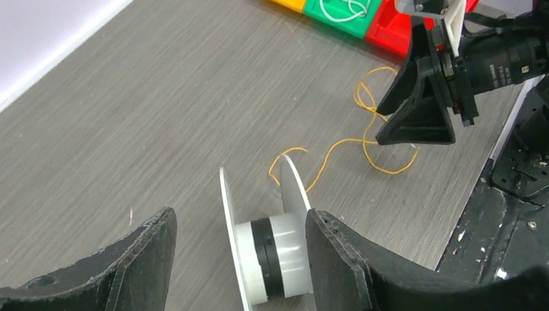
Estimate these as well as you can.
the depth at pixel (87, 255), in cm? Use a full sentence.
The camera sees pixel (87, 255) at a depth of 44.8 cm.
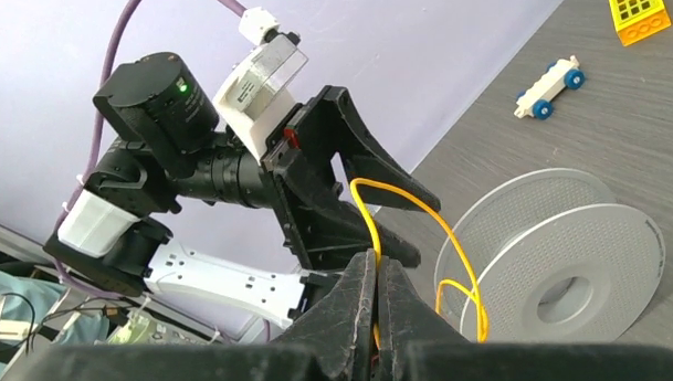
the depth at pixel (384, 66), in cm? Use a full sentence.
The camera sees pixel (384, 66) at a depth of 86.7 cm.
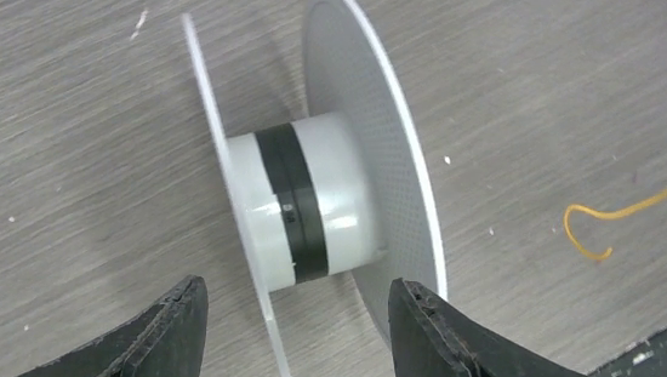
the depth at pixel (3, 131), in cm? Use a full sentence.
The camera sees pixel (3, 131) at a depth of 34.6 cm.
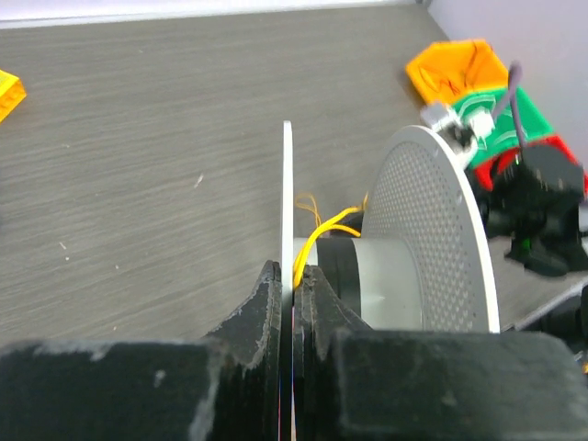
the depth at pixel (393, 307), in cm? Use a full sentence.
The camera sees pixel (393, 307) at a depth of 18.4 cm.
